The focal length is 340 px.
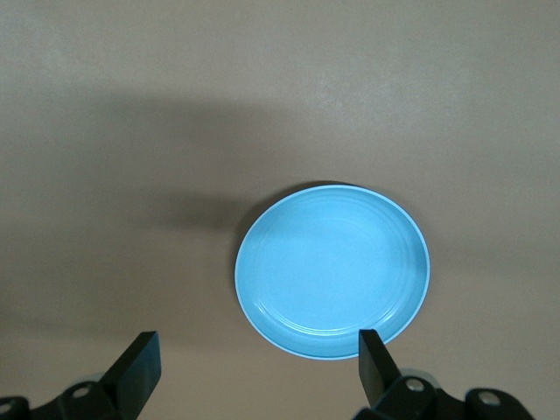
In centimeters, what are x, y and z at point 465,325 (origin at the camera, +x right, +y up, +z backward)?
(21.0, -13.1, -38.3)

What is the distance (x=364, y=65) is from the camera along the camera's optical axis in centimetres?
30.5

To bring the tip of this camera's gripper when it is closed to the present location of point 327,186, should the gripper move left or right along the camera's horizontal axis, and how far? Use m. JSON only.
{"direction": "right", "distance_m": 0.053}

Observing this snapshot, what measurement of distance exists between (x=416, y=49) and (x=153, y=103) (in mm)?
245

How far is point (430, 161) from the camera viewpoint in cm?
32.9

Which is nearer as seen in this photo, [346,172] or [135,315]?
[346,172]

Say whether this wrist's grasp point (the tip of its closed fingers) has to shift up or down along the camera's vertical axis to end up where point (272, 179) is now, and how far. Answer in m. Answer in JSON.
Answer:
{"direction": "up", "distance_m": 0.091}

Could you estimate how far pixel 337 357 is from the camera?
367 mm

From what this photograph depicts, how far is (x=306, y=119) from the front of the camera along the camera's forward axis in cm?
31.9

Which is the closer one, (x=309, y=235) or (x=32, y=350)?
(x=309, y=235)

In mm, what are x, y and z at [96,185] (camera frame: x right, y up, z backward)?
(-187, 26, -339)

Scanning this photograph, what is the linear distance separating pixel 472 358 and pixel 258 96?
382 millimetres

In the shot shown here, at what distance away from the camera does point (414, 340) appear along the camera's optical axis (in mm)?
390

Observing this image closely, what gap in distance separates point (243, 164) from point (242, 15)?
132mm

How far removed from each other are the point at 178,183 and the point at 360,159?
18.1 cm

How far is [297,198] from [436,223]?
148 mm

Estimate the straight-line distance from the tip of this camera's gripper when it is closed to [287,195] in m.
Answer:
0.193

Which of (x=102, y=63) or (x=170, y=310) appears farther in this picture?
(x=170, y=310)

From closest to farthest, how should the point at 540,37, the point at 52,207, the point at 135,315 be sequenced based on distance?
the point at 540,37 < the point at 52,207 < the point at 135,315

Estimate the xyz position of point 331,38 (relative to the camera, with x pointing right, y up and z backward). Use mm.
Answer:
(44, 154, -298)

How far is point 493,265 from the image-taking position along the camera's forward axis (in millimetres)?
360

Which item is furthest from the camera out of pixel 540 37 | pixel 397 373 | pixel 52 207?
pixel 52 207

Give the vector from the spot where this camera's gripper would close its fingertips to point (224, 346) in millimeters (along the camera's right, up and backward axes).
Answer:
(-56, -99, -232)

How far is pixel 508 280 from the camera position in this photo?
1.198 ft

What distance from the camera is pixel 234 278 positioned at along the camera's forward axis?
369 millimetres

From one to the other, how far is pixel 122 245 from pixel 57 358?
0.585ft

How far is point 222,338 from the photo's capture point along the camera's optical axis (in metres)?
0.392
